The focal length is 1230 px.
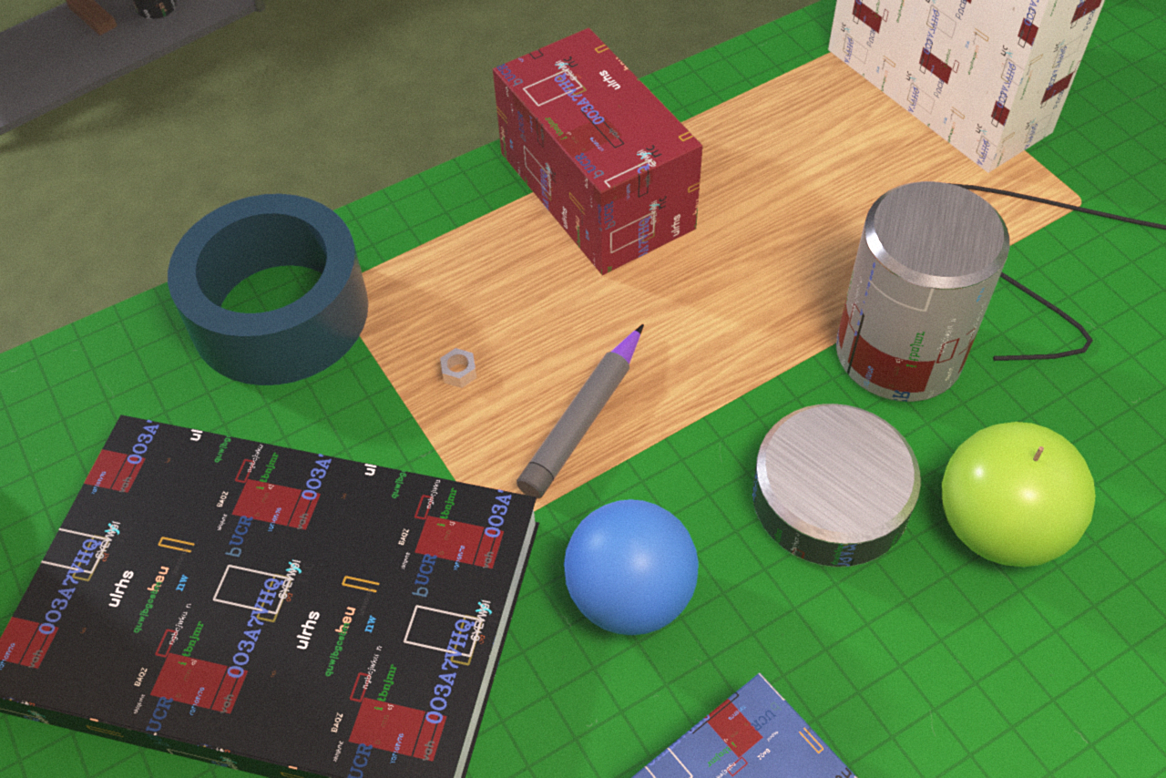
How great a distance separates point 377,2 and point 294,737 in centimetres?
198.1

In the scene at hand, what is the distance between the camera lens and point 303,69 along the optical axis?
2221 mm

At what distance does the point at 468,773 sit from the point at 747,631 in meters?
0.16

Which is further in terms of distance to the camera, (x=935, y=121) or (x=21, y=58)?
(x=21, y=58)

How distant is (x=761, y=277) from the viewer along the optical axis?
76.1 centimetres

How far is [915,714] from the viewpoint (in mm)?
602

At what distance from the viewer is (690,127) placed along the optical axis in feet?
2.75

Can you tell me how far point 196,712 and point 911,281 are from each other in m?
0.41

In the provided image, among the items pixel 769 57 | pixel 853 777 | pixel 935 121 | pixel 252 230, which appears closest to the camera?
pixel 853 777

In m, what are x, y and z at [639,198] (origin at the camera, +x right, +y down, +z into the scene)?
(0.034, -0.113, 0.727)

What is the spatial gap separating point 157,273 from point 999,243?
1.60m

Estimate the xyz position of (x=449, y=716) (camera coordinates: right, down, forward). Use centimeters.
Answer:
(-6.3, 15.4, 57.8)

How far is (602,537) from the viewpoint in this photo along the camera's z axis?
23.24 inches

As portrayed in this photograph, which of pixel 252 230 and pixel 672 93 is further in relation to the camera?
pixel 672 93

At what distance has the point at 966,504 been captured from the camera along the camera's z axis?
61.4 cm

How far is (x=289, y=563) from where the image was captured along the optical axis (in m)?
0.62

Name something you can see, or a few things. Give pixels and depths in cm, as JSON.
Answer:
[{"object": "marker", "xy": [577, 418], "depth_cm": 68.5}]

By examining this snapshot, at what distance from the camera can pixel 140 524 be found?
640 mm
